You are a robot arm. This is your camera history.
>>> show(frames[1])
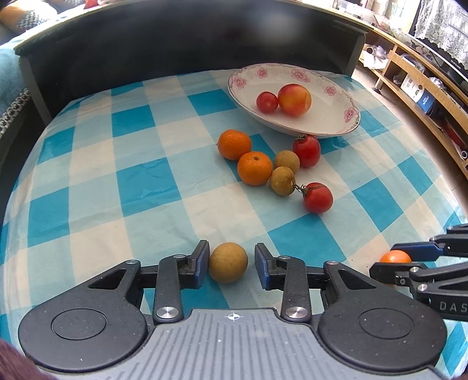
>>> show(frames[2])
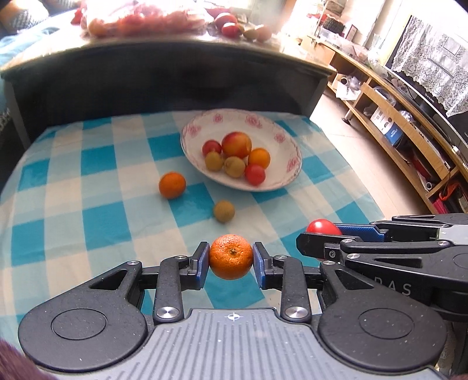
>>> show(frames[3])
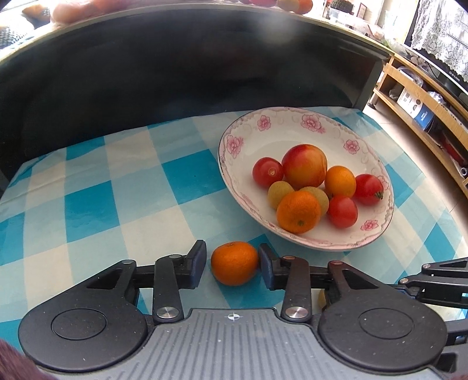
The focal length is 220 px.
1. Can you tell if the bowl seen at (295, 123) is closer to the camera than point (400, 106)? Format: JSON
{"estimate": true}
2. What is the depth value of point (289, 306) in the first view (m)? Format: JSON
{"estimate_m": 0.065}
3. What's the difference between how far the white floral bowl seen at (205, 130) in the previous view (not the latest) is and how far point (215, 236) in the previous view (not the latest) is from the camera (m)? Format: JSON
{"estimate_m": 0.090}
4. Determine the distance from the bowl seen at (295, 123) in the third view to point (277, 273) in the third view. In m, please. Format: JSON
{"estimate_m": 0.204}
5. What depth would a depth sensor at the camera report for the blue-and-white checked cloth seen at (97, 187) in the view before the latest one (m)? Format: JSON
{"estimate_m": 0.245}
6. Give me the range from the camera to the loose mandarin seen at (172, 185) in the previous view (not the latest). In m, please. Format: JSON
{"estimate_m": 0.250}
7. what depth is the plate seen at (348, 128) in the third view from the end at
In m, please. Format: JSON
{"estimate_m": 0.227}
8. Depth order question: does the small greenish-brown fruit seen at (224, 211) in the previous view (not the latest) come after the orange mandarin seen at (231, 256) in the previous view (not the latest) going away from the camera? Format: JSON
{"estimate": true}
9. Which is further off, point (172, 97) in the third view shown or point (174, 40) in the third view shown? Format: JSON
{"estimate": "point (172, 97) in the third view shown"}
